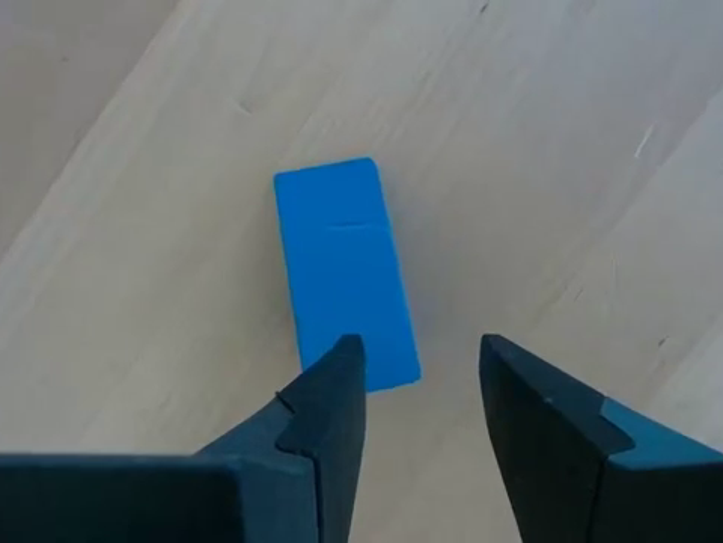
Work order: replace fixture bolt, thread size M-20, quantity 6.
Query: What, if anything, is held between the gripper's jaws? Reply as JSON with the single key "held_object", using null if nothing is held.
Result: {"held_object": null}
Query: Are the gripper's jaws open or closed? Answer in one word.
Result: Open
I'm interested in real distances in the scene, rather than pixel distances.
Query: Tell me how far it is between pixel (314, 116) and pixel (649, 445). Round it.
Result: The straight-line distance between pixel (314, 116) and pixel (649, 445) is 12 centimeters.
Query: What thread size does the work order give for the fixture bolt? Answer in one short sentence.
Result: The thread size given is M-20.
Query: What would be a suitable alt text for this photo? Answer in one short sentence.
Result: A blue rectangular block lies on a pale wooden surface near two dark gripper jaws.
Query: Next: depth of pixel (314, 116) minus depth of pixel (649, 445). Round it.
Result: The distance from the camera to pixel (314, 116) minus the distance to pixel (649, 445) comes out to 9 centimeters.
